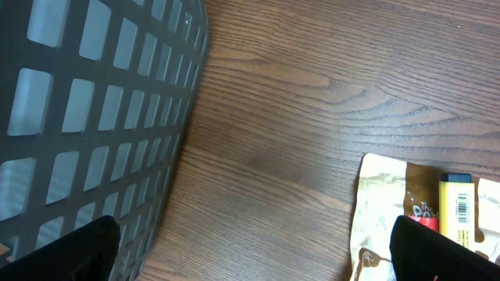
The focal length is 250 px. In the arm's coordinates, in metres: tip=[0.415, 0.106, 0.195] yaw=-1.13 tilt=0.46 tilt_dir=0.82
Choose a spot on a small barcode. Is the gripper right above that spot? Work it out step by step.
Small barcode: pixel (462, 200)
Going straight down, the gripper lands at: (281, 165)
Gap right in the image ≈ 0.162 m
Gap up in the image ≈ -0.021 m
Image right, in the arm's axes = (cos(yaw), sin(yaw)) = (cos(-1.13), sin(-1.13)) = (0.427, -0.904)
Image up, in the arm's axes = (-sin(yaw), cos(yaw)) = (0.904, 0.427)
Move = gap right × image right + gap up × image up = 0.162 × (0.427, -0.904) + (-0.021) × (0.904, 0.427) = (0.050, -0.155) m
Goal = tip + move = (0.415, 0.106) + (0.050, -0.155) = (0.465, -0.049) m
Distance to move = √(0.050² + (-0.155)²) = 0.163 m
Lined up (within 0.02 m)? 0.163 ≥ 0.02, so no
